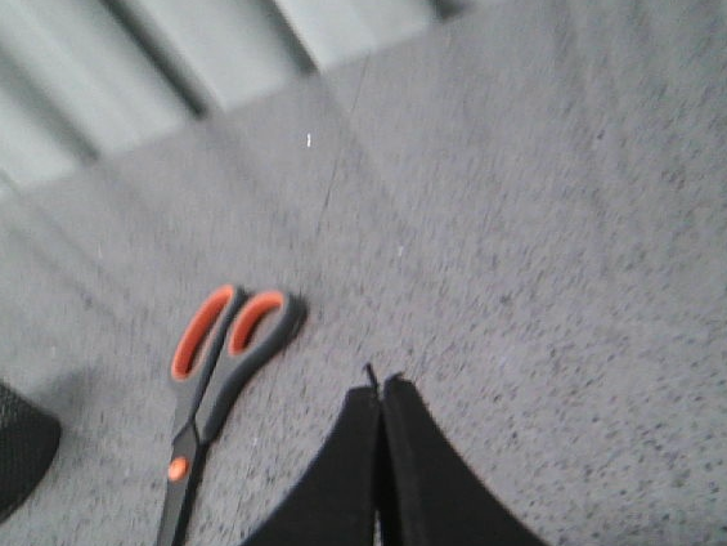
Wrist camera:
[request] Estimate the distance from the camera to the point at [193, 268].
a. 18 in b. 72 in c. 36 in d. 146 in
[reply] a
[request] When you look at this picture and think about how far things are from the camera, which would you say is nearer, the point at [86, 133] or the point at [308, 32]?
a. the point at [86, 133] b. the point at [308, 32]
[reply] b
[request] Tell me: the point at [687, 285] or the point at [265, 526], which is nearer the camera?
a. the point at [687, 285] b. the point at [265, 526]
[reply] b
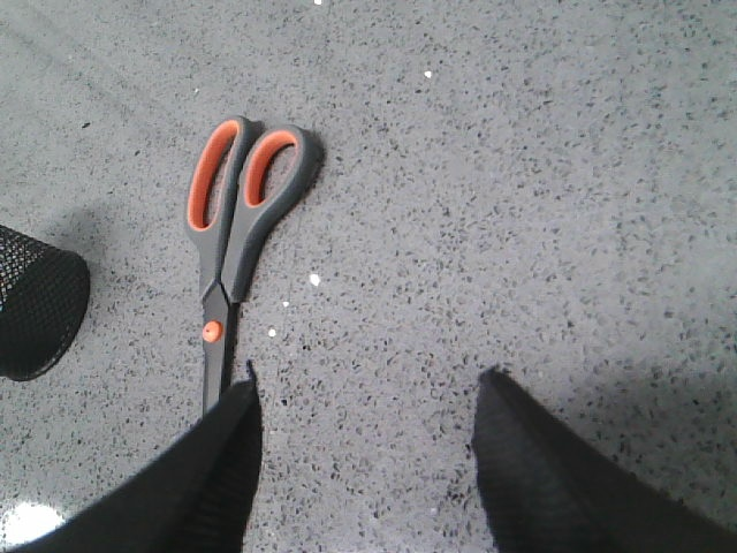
[request] Estimate the distance from the camera to the point at [394, 391].
a. 5 in b. 9 in
[reply] b
[request] When you look at this picture and think about how far things are from the camera, which would you say is nearer, the point at [624, 343] or the point at [374, 388]?
a. the point at [624, 343] b. the point at [374, 388]
[reply] a
[request] Tell me: the point at [51, 364] or the point at [361, 160], which is nearer the camera?
a. the point at [361, 160] b. the point at [51, 364]
[reply] a
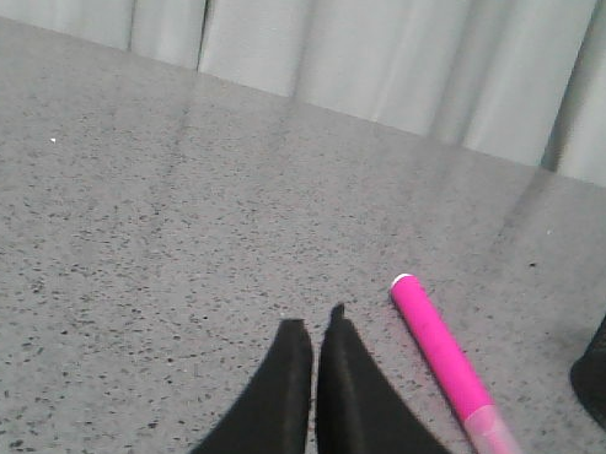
[request] Estimate the distance from the camera to the point at [520, 356].
a. 7 in b. 12 in
[reply] b
[request] When you look at this picture and think about how far things are from the camera, which would you say is nearer, the point at [409, 109] or the point at [316, 291]?
a. the point at [316, 291] b. the point at [409, 109]
[reply] a
[request] Tell me: the point at [150, 171] or the point at [596, 112], which is nearer the camera?
a. the point at [150, 171] b. the point at [596, 112]
[reply] a
